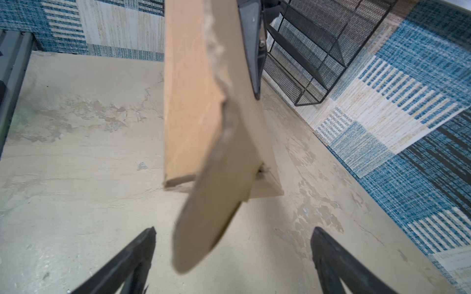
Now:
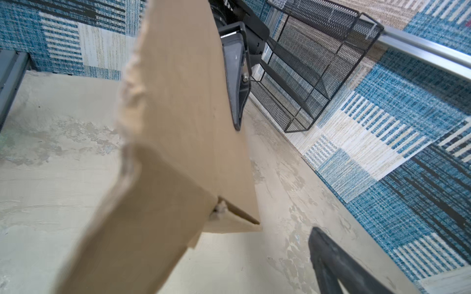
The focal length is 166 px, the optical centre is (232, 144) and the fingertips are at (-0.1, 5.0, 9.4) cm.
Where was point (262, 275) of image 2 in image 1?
[269, 245]
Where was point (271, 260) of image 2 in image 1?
[278, 231]
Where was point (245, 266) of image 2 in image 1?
[252, 235]
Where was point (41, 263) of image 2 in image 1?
[61, 229]
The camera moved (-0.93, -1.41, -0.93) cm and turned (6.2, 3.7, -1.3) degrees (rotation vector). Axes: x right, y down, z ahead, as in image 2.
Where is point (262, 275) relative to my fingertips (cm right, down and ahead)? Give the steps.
In image 1: (269, 245)
Lens distortion: small
Without the rotation = (269, 245) rotated by (-6.2, -3.7, 1.3) degrees = (258, 271)
Disparity in x = 258 - 262 = -4 px, too small to triangulate
Depth by eye ~ 28.3 cm
Right of the camera ~ 5.0 cm
Down from the camera ~ 20.9 cm
From the fingertips = (right, down, depth) - fingertips = (5.0, 20.9, 28.3) - (-0.1, 5.0, 9.4) = (5.1, 15.9, 18.9) cm
Between the fingers? no
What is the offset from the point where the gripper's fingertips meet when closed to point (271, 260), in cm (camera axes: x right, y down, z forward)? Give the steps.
In image 1: (278, 231)
Lens distortion: small
Without the rotation = (278, 231) rotated by (-6.2, -3.7, 1.3) degrees = (267, 255)
Disparity in y = 255 - 260 = -5 px, too small to triangulate
Depth by eye ~ 30.6 cm
Right of the camera ~ 7.2 cm
Down from the camera ~ 20.0 cm
From the fingertips = (right, down, depth) - fingertips = (7.2, 20.0, 30.6) - (-0.1, 5.0, 9.4) = (7.3, 15.0, 21.2) cm
Between the fingers? no
